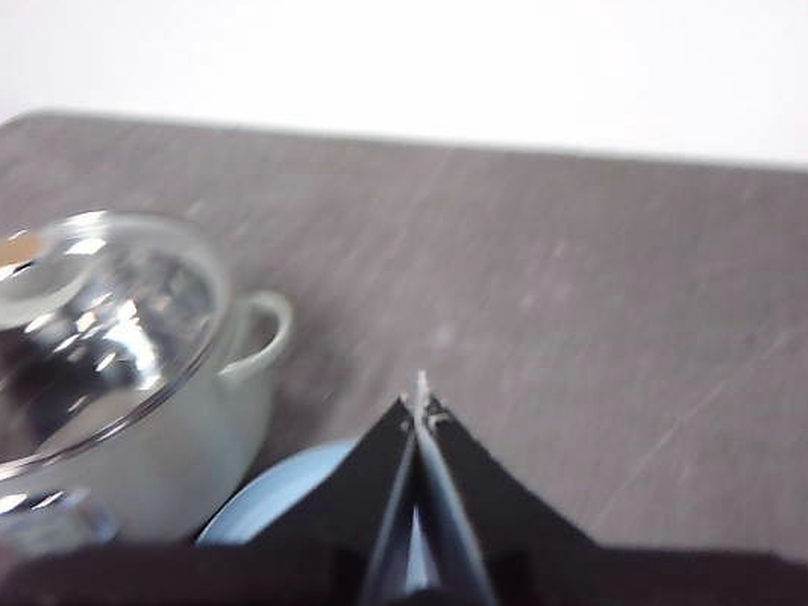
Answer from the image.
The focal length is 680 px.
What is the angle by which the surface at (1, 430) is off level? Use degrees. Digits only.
62
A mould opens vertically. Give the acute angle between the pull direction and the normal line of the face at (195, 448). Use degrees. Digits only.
88
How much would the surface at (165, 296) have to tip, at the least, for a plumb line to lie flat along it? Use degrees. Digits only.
17
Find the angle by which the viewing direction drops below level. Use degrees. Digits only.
42
